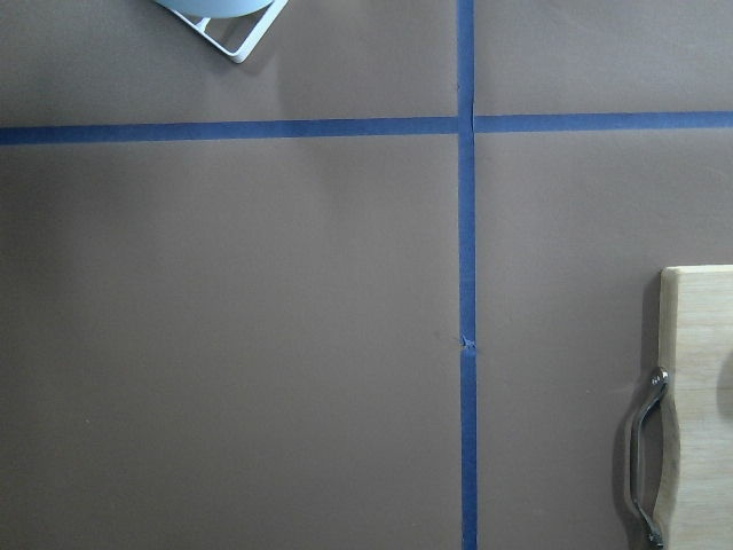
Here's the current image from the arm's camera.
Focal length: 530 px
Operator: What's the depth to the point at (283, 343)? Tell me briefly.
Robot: Around 12.8 inches.
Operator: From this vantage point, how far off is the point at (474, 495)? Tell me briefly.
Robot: Roughly 13.3 inches from the viewpoint.
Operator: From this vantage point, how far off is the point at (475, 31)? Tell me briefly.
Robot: Roughly 12.3 inches.
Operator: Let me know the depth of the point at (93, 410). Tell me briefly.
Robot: Depth: 12.8 inches.
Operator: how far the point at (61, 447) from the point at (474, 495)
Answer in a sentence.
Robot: They're about 10.2 inches apart.
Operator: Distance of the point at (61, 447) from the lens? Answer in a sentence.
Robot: The depth is 12.9 inches.
